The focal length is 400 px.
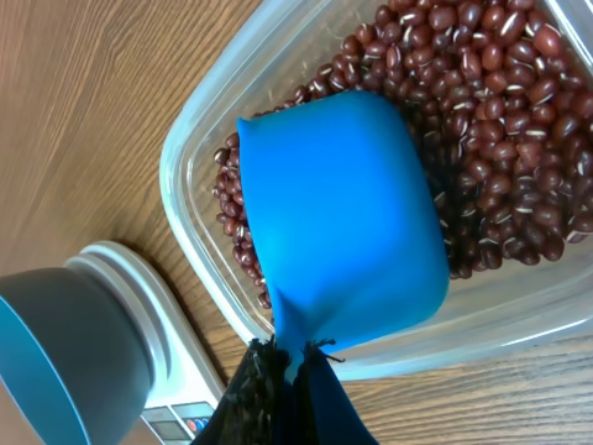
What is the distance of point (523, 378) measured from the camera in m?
0.18

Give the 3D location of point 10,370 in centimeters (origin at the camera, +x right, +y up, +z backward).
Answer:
(-25.5, -13.2, -35.5)

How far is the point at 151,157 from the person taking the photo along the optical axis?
0.29 metres

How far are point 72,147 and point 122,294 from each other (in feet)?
0.48

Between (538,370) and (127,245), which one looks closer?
(538,370)

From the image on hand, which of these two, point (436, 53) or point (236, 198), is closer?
point (436, 53)

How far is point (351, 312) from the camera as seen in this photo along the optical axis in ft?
0.35

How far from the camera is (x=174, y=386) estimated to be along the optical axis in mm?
341

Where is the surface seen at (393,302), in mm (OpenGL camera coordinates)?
(26, -22, -109)

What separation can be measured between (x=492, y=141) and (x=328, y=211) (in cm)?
5.4

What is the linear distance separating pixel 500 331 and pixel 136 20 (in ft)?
0.87

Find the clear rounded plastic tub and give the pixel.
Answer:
(184,147)

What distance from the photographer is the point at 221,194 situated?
0.17 m

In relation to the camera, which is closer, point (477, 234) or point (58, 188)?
point (477, 234)

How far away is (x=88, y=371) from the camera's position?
259mm

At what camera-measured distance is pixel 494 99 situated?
4.46 inches

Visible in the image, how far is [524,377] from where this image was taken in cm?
18.3

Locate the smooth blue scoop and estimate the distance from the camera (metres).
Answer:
[346,223], 0.107 metres

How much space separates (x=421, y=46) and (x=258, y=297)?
11.7 centimetres
